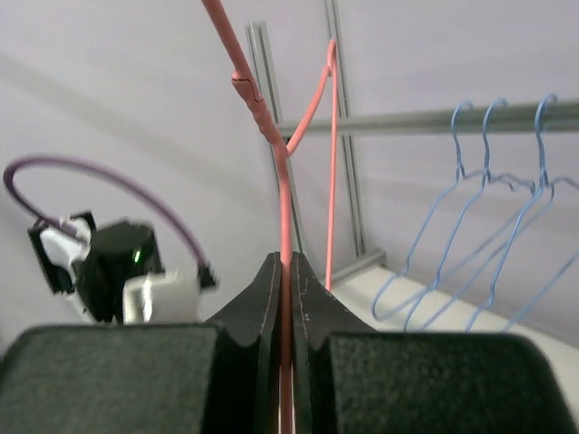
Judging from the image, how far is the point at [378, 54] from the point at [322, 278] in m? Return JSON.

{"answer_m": 0.675}

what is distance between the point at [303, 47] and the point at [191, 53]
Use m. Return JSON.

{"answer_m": 0.302}

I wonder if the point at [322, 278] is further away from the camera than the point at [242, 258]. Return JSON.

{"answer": true}

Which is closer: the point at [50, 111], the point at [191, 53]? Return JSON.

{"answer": "point at [50, 111]"}

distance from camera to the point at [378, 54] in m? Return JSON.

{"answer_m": 0.918}

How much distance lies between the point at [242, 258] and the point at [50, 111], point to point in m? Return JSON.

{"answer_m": 0.555}

